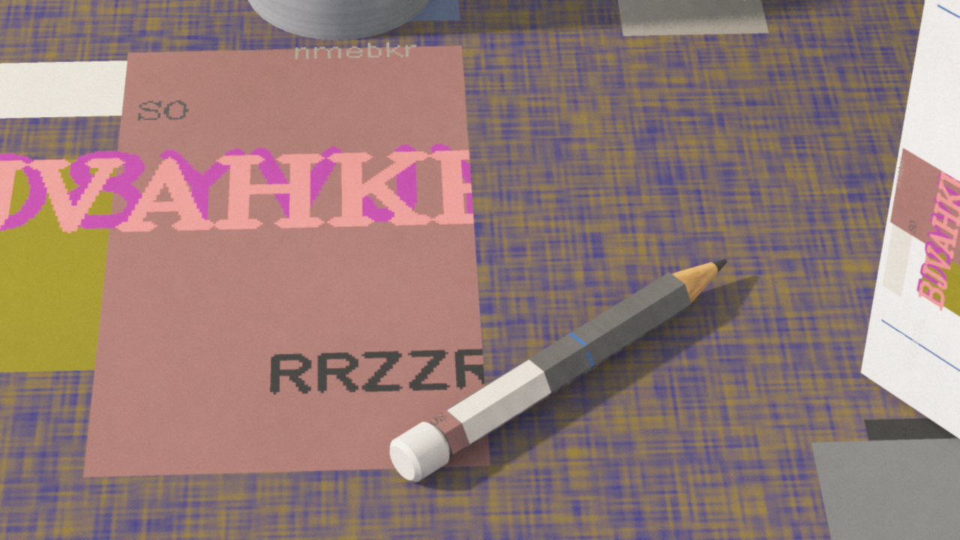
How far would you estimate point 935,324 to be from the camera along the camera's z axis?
47.3cm

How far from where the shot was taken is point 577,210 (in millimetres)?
538

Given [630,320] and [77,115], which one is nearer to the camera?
[630,320]

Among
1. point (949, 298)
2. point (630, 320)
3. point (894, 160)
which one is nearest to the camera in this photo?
point (949, 298)

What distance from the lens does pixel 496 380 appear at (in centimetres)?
48.4

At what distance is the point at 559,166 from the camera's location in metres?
0.55

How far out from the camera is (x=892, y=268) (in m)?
0.47

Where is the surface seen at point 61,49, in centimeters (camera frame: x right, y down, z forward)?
(-10.5, -5.5, 58.1)

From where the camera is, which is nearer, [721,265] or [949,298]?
[949,298]

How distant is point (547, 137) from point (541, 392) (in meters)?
0.09

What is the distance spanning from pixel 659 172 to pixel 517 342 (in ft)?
0.22

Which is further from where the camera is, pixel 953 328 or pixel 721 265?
pixel 721 265

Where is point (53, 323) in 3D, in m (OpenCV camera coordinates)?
(-0.094, 0.012, 0.509)

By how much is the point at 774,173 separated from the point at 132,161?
0.15 meters

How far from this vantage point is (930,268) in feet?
1.53

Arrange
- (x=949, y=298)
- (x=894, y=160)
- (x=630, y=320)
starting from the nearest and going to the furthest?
1. (x=949, y=298)
2. (x=630, y=320)
3. (x=894, y=160)

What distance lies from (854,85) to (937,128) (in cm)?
12.9

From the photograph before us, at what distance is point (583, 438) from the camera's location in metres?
0.48

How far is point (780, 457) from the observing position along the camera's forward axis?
1.580ft

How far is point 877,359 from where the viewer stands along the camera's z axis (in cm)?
49.3

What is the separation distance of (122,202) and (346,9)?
8.1 cm

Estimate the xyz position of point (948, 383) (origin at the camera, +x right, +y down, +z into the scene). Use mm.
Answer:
(97, 23, 479)
